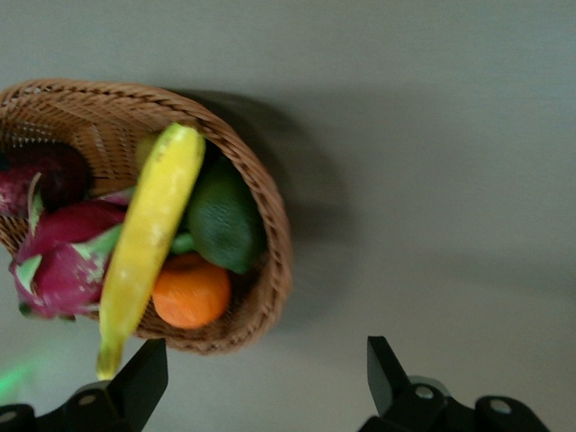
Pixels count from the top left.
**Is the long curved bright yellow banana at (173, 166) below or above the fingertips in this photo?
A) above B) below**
A

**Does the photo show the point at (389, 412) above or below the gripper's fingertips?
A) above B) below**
B

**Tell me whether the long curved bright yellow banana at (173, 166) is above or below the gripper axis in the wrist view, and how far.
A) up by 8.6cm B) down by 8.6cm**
A

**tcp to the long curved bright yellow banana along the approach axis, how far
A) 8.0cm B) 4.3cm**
A

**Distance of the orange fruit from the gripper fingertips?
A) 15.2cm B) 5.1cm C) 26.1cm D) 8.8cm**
A

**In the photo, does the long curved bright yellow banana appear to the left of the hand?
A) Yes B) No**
A

